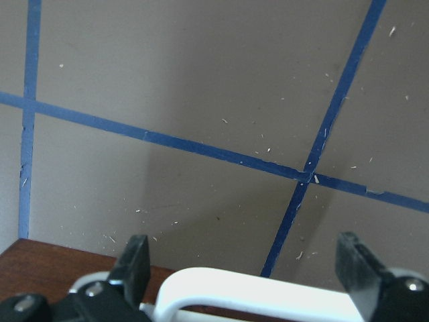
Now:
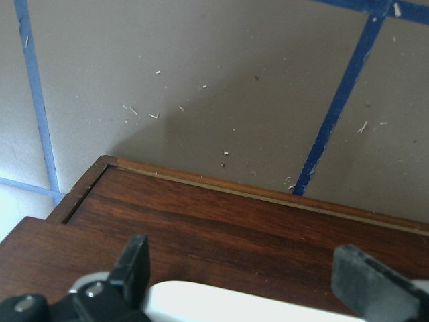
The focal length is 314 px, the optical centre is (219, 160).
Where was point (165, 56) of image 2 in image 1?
[145, 199]
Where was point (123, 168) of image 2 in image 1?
hidden
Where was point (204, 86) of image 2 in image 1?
[176, 222]
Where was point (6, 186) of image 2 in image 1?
out of view
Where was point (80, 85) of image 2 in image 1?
[66, 217]
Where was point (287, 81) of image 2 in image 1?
[242, 221]
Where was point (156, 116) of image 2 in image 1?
hidden
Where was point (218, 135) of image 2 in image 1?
[184, 259]
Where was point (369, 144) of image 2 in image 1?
[305, 268]
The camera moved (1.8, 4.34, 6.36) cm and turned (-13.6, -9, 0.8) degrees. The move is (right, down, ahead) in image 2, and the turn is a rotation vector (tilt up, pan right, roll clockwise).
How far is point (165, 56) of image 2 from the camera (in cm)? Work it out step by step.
Match in image 1: (145, 199)
Lens distortion: small
Corrected for the turn = (145, 199) rotated by (13.6, 9, -0.8) degrees = (196, 125)
Disparity in y = 125 − 56 = 69 px
Pixels from centre = 125 − 160 = -35 px
Depth = (focal length × move down − pixels from centre × move ahead) / disparity = (314 × 4.34 − (-35) × 6.36) / 69 = (1362.76 − (-222.6)) / 69 = 1585.36 / 69 = 23.0 cm
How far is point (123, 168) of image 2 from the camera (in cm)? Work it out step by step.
Match in image 1: hidden, so can't triangulate
Estimated depth ≈ 27.8 cm
